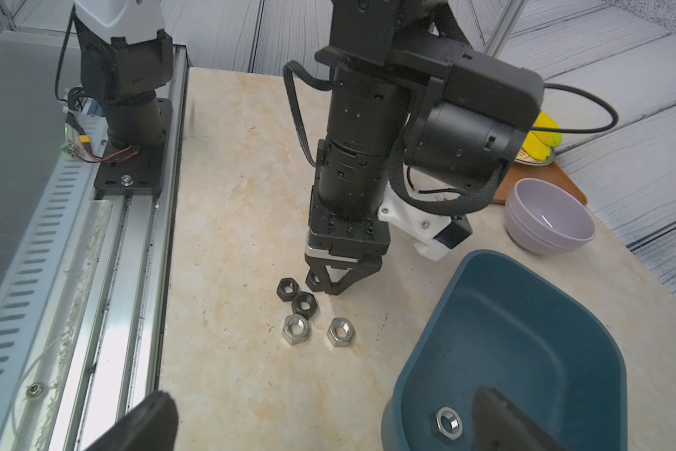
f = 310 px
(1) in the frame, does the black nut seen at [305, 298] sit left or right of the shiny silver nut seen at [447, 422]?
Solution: left
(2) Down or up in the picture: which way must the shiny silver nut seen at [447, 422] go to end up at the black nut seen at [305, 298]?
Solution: up
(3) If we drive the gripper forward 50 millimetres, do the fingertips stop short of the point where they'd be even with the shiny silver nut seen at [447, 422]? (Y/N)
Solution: Y
